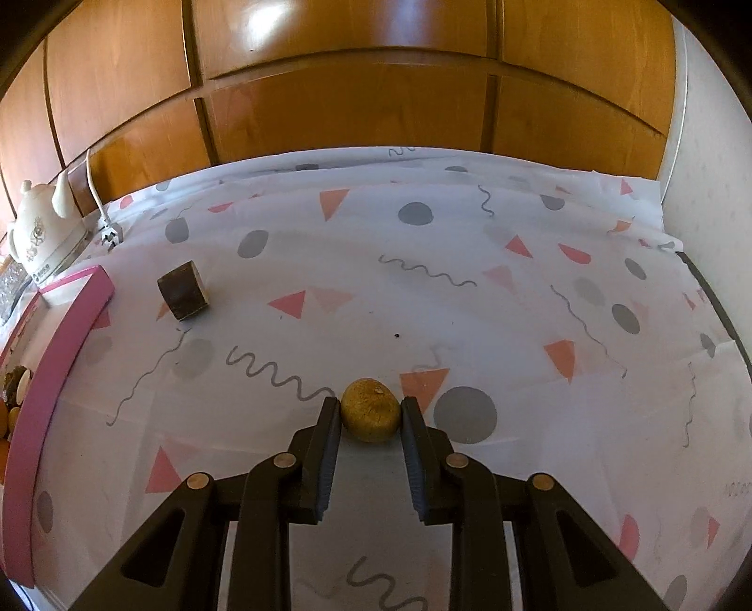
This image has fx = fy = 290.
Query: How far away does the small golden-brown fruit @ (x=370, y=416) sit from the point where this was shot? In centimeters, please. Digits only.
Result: 10.7
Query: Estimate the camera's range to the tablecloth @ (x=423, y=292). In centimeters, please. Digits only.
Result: 17.7
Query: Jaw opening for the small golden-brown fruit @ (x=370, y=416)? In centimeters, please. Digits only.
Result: 2.4
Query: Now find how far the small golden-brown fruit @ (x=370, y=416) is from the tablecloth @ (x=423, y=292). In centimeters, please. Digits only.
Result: 9.6
